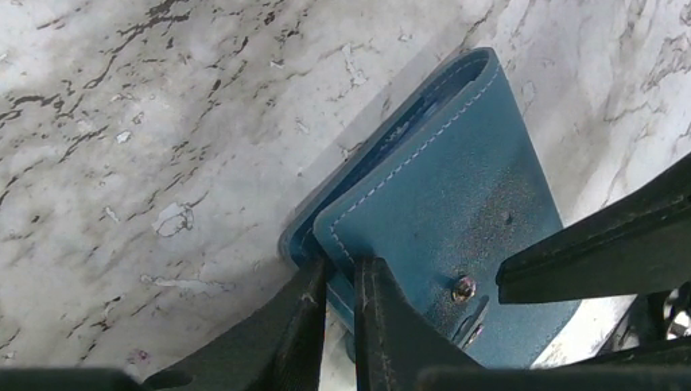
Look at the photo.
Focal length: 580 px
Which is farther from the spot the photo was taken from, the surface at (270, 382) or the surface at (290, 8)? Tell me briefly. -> The surface at (290, 8) is further.
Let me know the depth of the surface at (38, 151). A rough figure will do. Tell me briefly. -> Looks like 11 cm.
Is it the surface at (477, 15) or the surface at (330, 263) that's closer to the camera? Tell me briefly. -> Should be the surface at (330, 263).
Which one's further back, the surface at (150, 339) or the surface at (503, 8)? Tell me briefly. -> The surface at (503, 8), I'd say.
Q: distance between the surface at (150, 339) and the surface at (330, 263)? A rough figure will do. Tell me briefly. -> My estimate is 5 cm.
